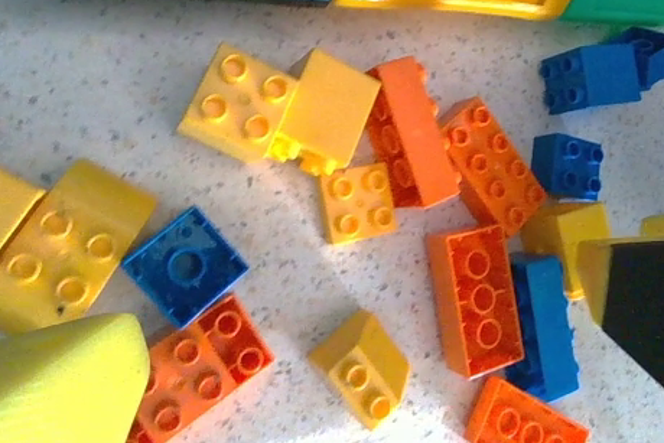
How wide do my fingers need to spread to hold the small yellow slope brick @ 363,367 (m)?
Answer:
Approximately 0.040 m.
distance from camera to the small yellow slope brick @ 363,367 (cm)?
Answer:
Approximately 21.5 cm.
